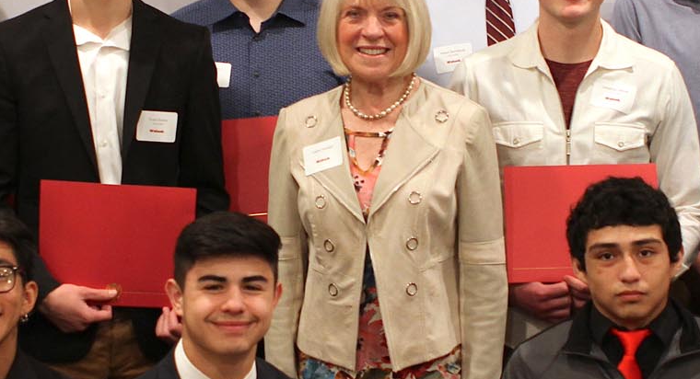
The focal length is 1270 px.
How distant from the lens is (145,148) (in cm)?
363

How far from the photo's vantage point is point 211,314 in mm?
2991

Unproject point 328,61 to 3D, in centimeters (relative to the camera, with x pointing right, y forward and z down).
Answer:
(-6, 381, -39)

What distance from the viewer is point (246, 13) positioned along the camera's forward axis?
13.7ft

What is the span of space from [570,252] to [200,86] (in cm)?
116

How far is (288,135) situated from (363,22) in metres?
0.37

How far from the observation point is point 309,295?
337cm

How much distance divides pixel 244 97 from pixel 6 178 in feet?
2.75

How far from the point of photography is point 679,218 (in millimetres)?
3565

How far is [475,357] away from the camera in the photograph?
10.9 feet

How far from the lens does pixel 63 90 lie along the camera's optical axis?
3586 mm

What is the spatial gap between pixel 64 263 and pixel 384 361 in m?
0.94

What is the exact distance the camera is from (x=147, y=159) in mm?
3636

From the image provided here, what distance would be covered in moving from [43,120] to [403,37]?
1040 millimetres

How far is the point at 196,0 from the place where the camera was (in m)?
4.75

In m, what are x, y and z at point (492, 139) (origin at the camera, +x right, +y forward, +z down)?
(0.39, 3.43, -0.14)

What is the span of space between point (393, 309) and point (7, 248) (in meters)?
0.98

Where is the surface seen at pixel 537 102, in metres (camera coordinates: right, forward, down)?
(0.54, 3.65, -0.25)
